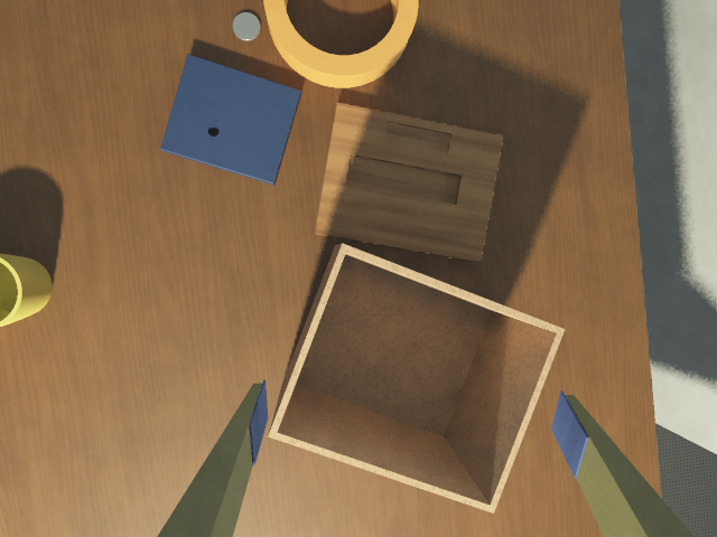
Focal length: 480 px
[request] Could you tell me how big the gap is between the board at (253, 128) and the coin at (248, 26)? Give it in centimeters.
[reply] 2.3
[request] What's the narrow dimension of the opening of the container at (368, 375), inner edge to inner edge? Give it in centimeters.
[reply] 10.0
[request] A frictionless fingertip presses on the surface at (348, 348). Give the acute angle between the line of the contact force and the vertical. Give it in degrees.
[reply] 0
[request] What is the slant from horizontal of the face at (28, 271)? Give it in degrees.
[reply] 85
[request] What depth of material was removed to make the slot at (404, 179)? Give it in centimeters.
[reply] 0.5
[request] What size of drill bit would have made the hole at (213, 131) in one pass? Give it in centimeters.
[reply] 0.7
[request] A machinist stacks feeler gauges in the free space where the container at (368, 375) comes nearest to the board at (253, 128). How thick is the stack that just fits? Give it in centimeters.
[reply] 6.0
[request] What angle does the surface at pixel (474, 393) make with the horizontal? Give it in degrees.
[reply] 90
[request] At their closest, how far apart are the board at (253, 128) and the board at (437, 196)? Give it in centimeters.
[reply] 2.6
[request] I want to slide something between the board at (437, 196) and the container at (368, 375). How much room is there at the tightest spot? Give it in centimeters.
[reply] 0.5
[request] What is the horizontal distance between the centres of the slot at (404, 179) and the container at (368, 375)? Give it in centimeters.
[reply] 12.0
